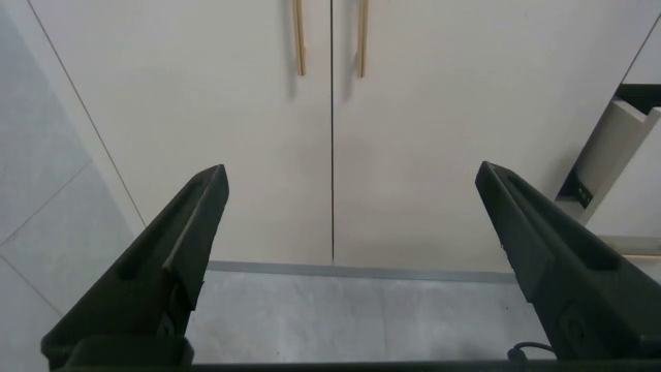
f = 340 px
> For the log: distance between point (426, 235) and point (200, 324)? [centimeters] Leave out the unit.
56.0
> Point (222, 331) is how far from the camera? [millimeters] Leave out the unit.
776
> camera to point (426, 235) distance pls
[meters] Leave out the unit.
0.707
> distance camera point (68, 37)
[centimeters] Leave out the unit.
47.2
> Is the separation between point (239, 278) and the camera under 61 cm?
No
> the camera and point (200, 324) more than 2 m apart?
No
